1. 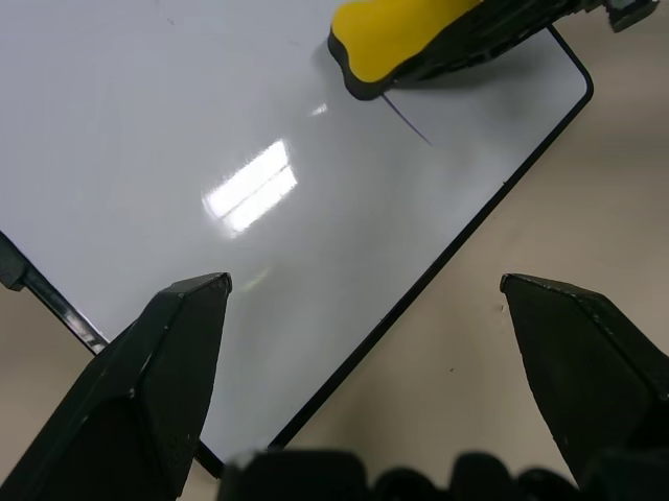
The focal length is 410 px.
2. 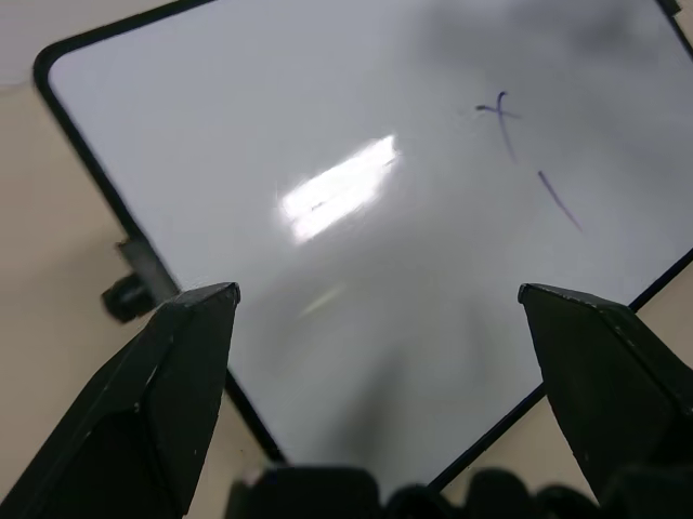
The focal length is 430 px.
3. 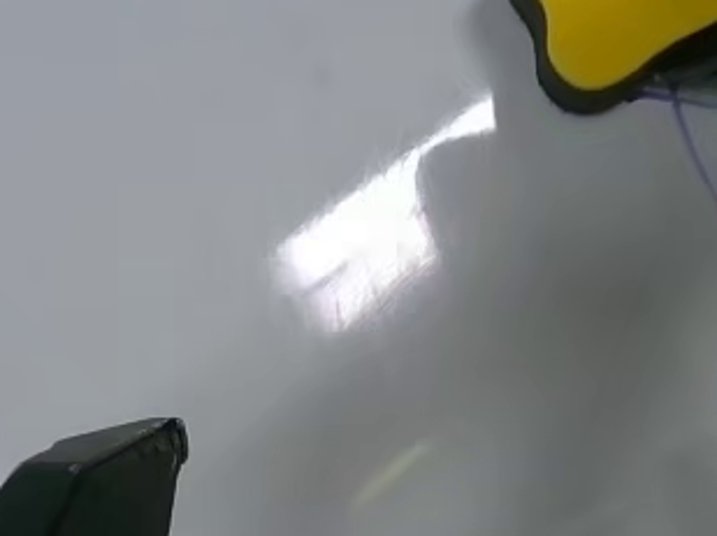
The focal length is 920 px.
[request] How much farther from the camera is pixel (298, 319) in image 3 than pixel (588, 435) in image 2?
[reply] 79 millimeters
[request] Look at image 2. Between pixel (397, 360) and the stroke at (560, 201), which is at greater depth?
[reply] the stroke at (560, 201)
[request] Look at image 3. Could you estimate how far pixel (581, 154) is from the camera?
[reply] around 174 millimeters
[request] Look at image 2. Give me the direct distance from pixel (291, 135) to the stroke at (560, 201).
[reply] around 118 millimeters
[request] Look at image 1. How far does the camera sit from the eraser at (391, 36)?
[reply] around 150 millimeters
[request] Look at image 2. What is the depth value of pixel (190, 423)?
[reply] around 74 millimeters
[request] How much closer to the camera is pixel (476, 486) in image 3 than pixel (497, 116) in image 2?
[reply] 33 millimeters
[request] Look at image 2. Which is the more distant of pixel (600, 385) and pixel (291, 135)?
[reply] pixel (291, 135)
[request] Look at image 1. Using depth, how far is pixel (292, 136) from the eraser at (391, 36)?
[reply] around 52 millimeters
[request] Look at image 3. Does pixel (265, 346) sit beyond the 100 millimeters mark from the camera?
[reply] yep
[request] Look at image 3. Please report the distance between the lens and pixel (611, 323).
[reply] around 165 millimeters
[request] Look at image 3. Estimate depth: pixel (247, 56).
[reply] around 168 millimeters
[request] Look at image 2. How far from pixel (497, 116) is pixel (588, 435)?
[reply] around 146 millimeters
